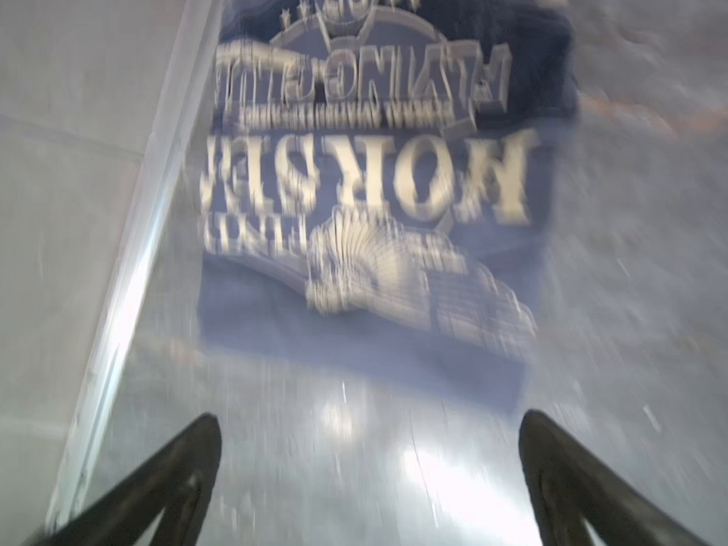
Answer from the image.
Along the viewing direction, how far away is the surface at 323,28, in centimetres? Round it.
17
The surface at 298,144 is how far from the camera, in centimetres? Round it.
18
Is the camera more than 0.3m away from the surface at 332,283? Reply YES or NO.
NO.
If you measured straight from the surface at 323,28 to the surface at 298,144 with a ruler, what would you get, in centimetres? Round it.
6
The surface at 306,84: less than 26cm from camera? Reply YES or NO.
YES.
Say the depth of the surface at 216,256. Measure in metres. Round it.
0.21
